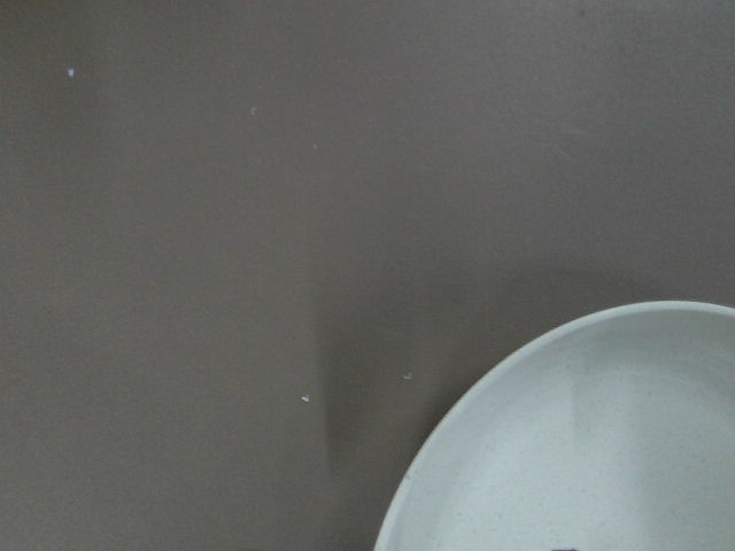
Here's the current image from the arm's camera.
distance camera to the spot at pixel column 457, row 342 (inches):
7
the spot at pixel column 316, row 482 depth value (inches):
7
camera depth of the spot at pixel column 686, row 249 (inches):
8
